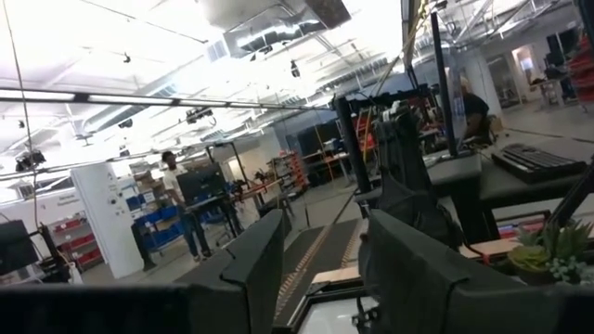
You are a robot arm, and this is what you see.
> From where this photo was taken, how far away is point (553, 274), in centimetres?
Estimated at 72.5 cm.
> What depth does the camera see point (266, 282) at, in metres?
That's 0.074 m.
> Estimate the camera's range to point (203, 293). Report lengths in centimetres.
Roughly 3.8 cm from the viewpoint.
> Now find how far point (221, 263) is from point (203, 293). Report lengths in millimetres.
It comes to 29 mm.
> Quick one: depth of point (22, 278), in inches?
Maybe 94.9 in.
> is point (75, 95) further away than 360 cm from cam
No.
